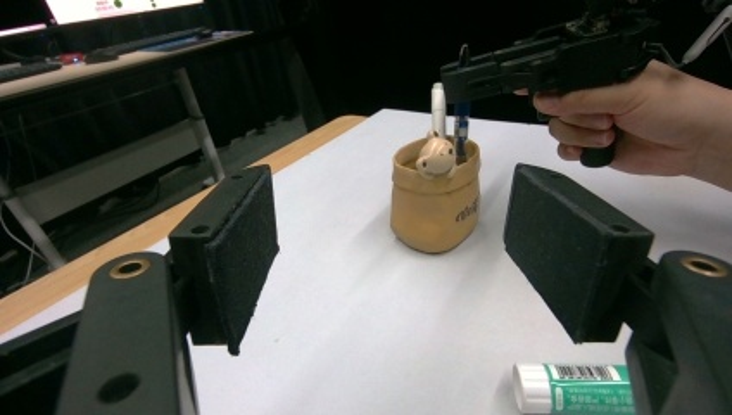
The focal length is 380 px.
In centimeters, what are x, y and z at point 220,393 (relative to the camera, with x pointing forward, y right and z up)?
(23.8, -9.3, -11.9)

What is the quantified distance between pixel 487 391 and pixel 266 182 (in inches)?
7.46

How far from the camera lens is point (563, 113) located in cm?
26.7

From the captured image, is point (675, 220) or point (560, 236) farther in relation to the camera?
point (675, 220)

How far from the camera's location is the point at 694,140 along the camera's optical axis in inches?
9.95

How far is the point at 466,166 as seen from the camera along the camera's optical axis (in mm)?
297

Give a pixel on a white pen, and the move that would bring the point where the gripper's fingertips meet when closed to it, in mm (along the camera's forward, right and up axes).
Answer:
(439, 108), offset (186, 49, 86)

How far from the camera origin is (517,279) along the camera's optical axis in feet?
0.95

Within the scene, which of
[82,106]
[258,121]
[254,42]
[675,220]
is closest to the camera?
[675,220]

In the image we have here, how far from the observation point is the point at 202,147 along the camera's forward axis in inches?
71.50

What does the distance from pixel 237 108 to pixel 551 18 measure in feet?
6.89

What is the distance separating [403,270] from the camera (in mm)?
315

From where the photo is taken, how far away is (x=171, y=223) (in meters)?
0.46

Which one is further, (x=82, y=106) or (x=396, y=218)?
(x=82, y=106)

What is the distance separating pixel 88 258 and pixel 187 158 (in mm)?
2065

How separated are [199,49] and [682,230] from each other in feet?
4.26

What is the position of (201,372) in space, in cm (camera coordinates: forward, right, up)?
(25.4, -11.1, -11.3)

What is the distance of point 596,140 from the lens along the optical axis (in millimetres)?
282
